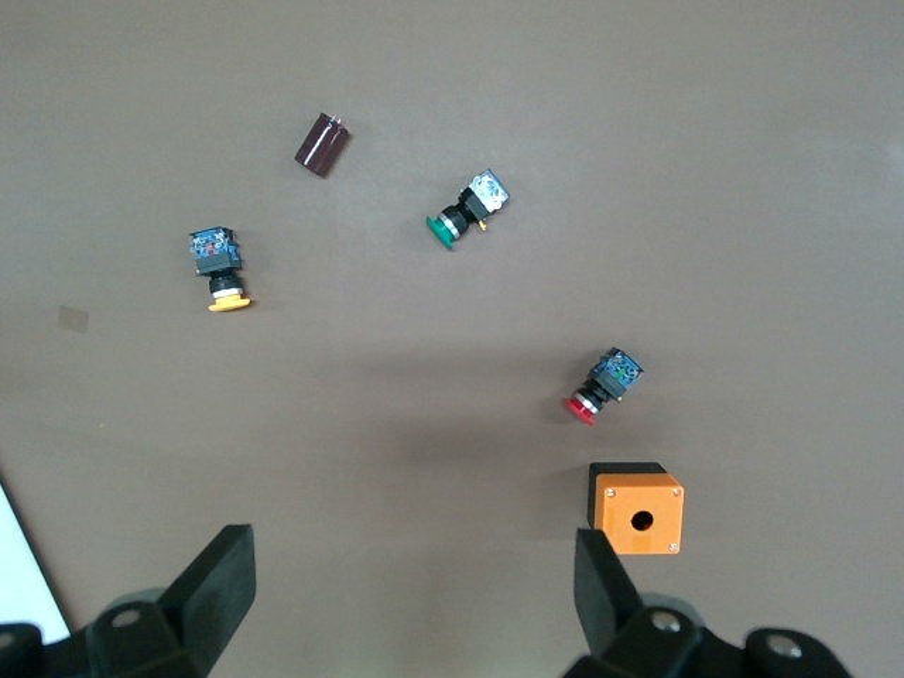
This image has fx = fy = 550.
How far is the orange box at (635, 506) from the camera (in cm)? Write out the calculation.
True size: about 8.9 cm
Edge pixels: (634, 553), (637, 464)
Apparent size = sqrt((637 - 634)^2 + (553 - 464)^2) = 89 px
Depth = focal length * true size / apparent size = 550 * 8.9 / 89 = 55.0 cm
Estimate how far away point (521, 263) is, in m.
0.548
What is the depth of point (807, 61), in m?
0.513
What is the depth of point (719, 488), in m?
0.587
